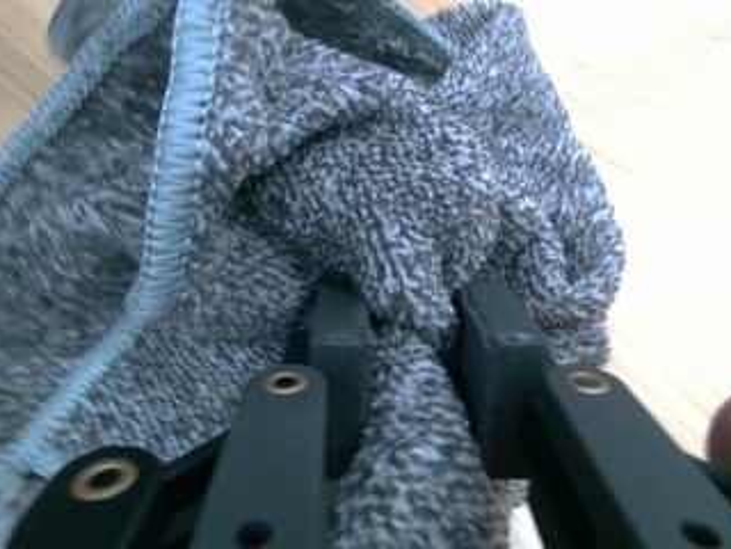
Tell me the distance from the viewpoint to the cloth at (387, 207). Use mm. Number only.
84
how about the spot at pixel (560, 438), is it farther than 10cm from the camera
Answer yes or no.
no
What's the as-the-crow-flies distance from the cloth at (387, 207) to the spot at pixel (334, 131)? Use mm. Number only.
17
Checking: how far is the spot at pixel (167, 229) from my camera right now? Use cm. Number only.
8.2
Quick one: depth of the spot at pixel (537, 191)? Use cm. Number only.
9.9
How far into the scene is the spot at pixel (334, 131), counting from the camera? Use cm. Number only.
8.8
